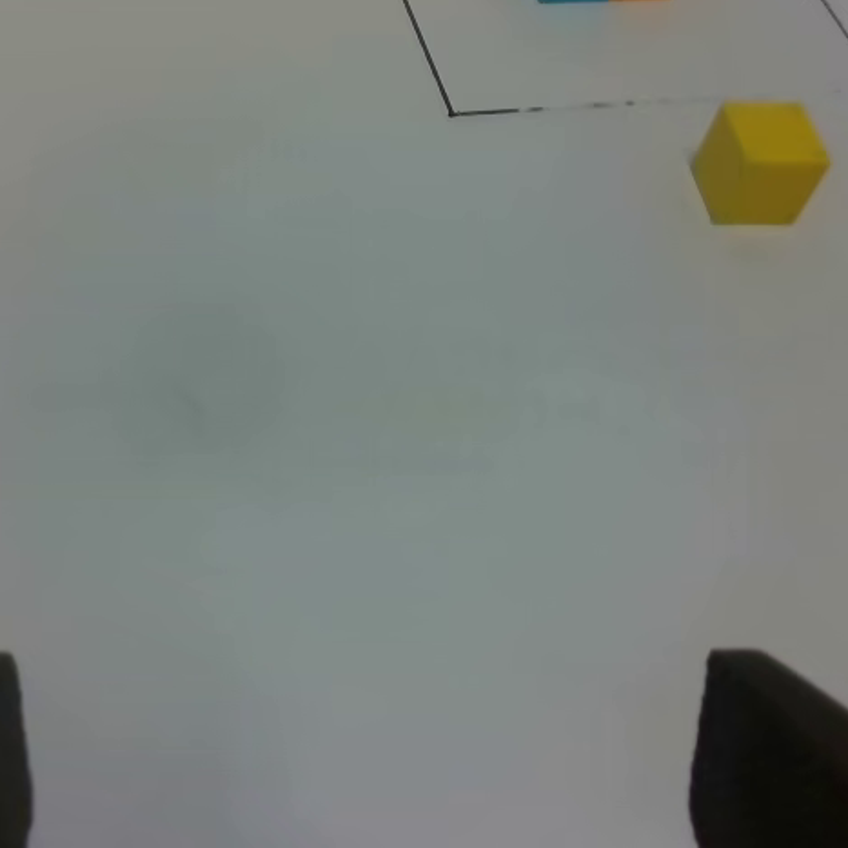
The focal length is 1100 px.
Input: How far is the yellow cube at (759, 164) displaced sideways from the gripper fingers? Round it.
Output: Right by 18 cm
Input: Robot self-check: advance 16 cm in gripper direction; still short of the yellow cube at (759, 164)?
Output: Yes
